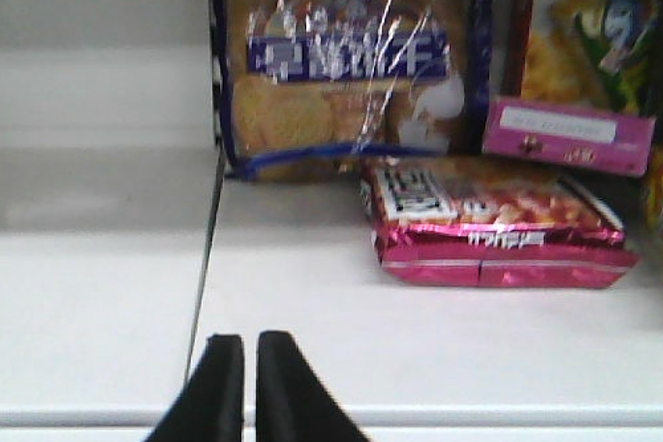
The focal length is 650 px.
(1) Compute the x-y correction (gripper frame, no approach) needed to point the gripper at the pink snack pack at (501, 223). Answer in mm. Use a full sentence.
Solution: To center the pink snack pack at (501, 223) on the tool axis, the gripper moves 130mm right and 47mm down.
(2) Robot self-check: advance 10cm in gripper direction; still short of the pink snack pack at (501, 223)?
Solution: Yes
